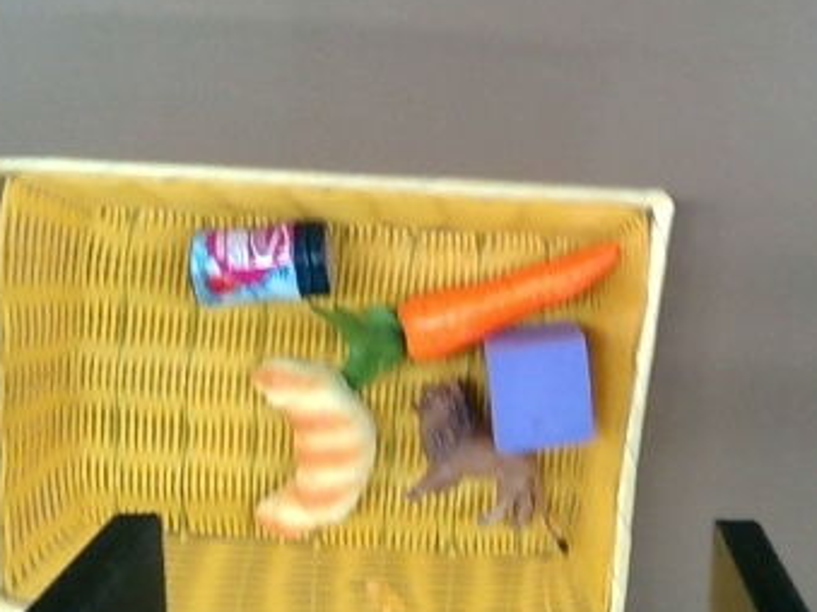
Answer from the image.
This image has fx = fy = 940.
1. In order to align with the carrot near (x=447, y=319), should the arm translate left or right?
Left
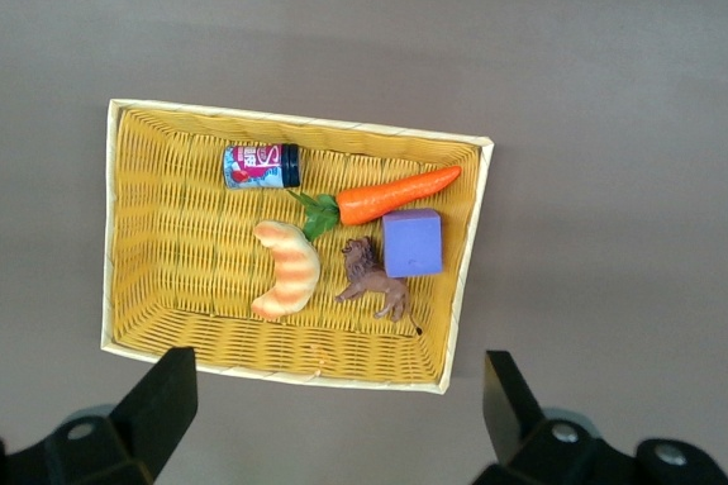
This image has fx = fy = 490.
2. In order to align with the purple cube, should the arm translate left or right?
Right
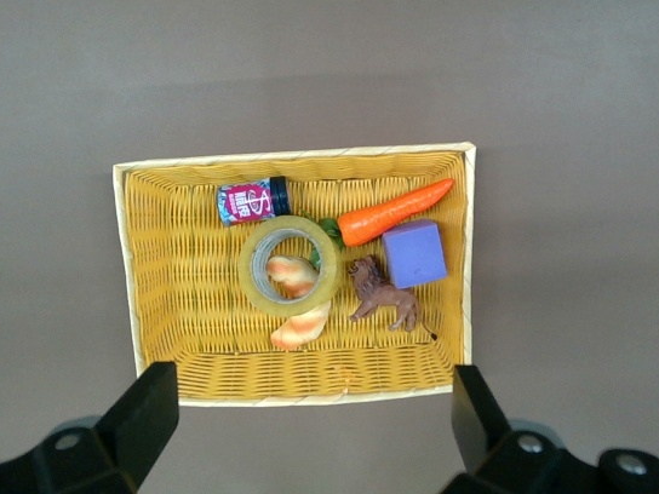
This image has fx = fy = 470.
3. In order to align with the black-and-pink can, should the arm translate left or right?
Left
